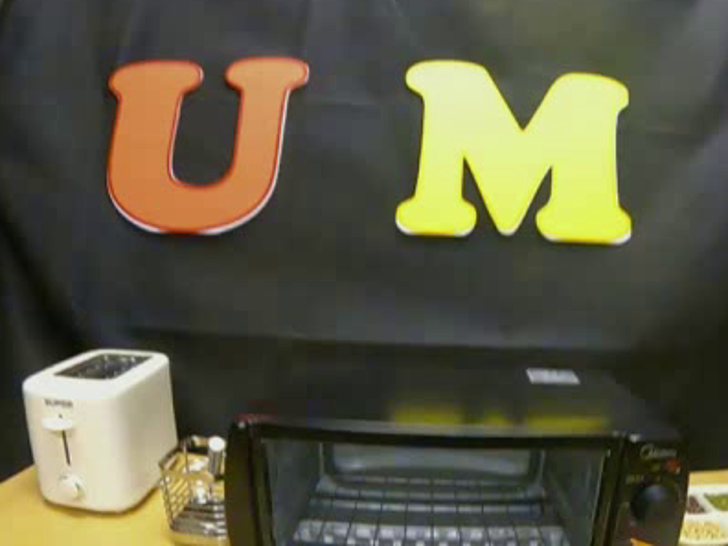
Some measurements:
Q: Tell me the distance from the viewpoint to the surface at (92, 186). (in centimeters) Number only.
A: 78.5
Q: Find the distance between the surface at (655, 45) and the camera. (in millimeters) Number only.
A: 779
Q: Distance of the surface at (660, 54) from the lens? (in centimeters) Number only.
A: 77.5
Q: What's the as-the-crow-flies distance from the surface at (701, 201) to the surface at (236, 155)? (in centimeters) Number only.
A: 66.4
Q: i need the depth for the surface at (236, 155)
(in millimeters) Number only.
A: 795
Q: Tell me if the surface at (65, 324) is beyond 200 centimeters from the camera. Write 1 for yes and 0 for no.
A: 0
